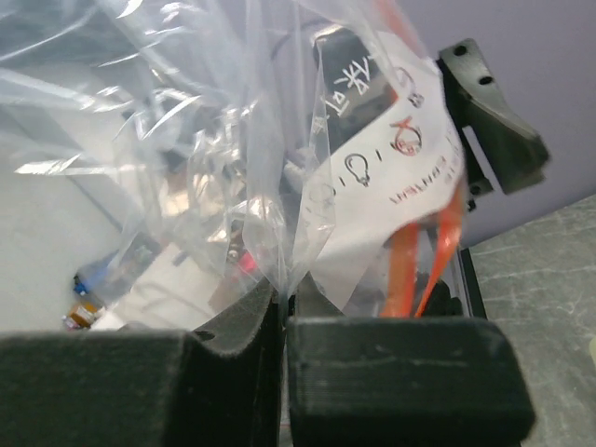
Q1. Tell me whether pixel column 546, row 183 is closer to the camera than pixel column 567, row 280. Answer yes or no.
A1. No

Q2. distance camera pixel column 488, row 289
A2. 0.680m

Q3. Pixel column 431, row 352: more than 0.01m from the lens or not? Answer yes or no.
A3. Yes

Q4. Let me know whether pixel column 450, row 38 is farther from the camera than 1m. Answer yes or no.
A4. No

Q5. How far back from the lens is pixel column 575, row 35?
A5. 0.611m

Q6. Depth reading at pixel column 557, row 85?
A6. 0.651m

